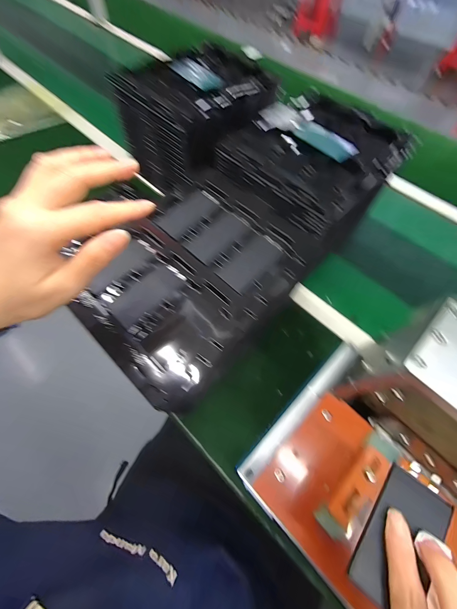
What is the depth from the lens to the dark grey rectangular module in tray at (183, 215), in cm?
33.7
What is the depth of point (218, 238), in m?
0.32
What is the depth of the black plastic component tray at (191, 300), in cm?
31.3
